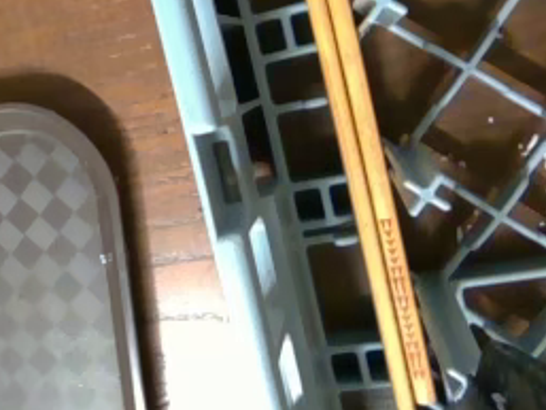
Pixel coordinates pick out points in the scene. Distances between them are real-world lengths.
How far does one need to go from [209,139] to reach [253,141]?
0.079 metres

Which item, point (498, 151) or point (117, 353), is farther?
point (117, 353)

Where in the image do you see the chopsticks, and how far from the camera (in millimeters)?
[355,120], 263 millimeters

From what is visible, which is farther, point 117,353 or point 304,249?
point 117,353

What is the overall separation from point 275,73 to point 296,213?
0.055 m

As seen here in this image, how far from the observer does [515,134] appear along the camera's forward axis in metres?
0.281

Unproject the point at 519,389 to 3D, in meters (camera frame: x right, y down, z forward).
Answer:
(0.029, 0.022, 0.094)

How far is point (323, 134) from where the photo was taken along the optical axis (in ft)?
0.919

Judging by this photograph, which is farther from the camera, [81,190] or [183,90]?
[81,190]

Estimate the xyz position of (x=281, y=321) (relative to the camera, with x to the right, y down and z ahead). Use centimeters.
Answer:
(0.1, 3.7, 22.6)

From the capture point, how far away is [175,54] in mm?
188

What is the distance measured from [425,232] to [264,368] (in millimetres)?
109

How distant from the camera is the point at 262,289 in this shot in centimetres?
20.9

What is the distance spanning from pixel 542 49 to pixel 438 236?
7.8cm

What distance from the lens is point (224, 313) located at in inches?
12.15

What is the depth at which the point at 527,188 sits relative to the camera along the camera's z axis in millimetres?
284

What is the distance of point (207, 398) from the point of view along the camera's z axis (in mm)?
317

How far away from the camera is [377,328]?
0.962 ft
